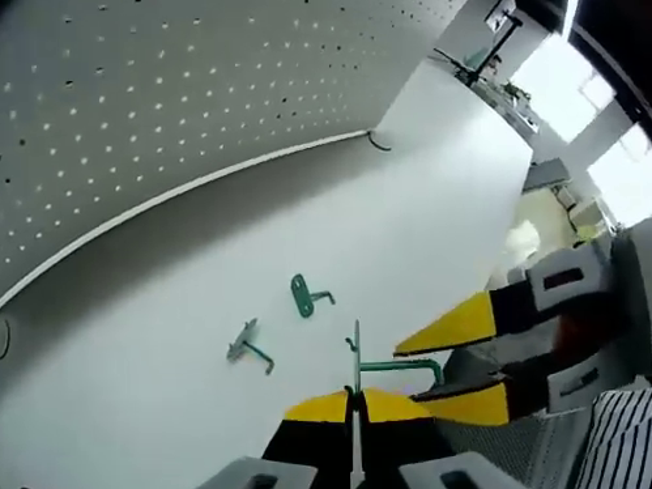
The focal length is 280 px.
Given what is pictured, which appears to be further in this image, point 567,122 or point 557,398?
point 567,122

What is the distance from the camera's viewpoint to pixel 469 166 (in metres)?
0.645

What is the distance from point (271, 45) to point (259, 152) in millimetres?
160

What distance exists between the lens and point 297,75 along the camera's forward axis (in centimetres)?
27.4

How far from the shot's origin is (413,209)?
0.438 meters

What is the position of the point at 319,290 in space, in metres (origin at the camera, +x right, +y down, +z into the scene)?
(-0.007, 0.050, 0.299)

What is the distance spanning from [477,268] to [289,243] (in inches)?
12.73

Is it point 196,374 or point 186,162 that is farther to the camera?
point 186,162

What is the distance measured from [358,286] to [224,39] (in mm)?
295

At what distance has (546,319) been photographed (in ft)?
0.311

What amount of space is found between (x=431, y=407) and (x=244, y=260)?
0.236 metres

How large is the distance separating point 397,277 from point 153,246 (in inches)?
11.68

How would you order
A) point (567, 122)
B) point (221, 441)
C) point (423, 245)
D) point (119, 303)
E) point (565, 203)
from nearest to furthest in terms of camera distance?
point (221, 441) → point (119, 303) → point (423, 245) → point (567, 122) → point (565, 203)

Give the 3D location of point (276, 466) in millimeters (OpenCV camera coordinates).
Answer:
(-14, 55, 52)

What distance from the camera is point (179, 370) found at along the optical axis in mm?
204

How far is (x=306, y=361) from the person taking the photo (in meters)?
0.252

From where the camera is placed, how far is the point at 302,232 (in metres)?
0.333

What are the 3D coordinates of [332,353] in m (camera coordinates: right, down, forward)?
(0.005, 0.110, 0.265)

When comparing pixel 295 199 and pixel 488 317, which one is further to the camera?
pixel 295 199

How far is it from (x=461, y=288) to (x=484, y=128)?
93.8cm

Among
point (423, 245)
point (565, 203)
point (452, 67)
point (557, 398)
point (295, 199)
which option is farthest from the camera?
point (565, 203)

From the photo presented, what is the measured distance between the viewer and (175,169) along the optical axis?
266 millimetres

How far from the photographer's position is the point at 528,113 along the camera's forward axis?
8.882 feet
